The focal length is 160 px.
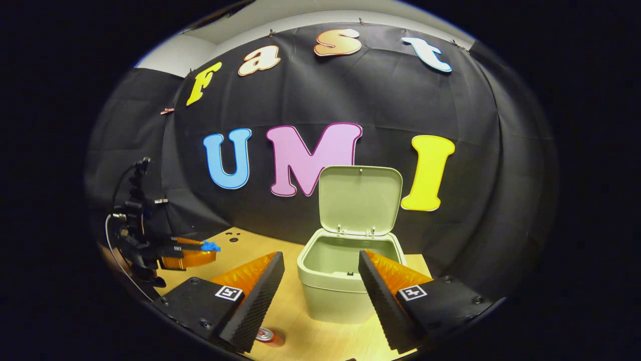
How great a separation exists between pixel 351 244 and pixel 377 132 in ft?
1.27

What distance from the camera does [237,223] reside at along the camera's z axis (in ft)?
2.76

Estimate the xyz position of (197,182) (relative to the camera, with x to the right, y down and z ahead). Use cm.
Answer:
(-72.6, -2.4, 74.3)

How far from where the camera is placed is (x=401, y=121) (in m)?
0.42

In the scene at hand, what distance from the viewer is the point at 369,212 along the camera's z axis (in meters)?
0.37

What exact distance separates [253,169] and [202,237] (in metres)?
0.64

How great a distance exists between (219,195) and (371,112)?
820mm

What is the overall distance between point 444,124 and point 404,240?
1.730 ft

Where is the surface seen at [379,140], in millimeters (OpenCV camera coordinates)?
(184, -164, 463)

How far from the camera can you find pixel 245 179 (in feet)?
2.10

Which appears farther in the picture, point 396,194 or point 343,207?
point 343,207

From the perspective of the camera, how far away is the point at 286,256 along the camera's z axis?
66.0 cm

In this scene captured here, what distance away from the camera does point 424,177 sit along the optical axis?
1.489 ft

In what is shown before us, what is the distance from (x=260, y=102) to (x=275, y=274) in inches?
25.63

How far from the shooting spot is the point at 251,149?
597 mm

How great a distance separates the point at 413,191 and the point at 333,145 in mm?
323

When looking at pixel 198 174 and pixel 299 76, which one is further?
pixel 198 174

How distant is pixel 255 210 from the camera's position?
71.1 cm

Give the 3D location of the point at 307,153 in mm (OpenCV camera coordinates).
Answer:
(-43, -126, 538)

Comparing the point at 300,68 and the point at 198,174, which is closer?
the point at 300,68

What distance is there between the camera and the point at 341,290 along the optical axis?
9.28 inches

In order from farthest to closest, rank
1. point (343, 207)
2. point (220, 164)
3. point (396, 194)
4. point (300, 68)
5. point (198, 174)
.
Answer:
point (198, 174) > point (220, 164) > point (300, 68) > point (343, 207) > point (396, 194)

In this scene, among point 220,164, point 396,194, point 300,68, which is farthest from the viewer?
point 220,164
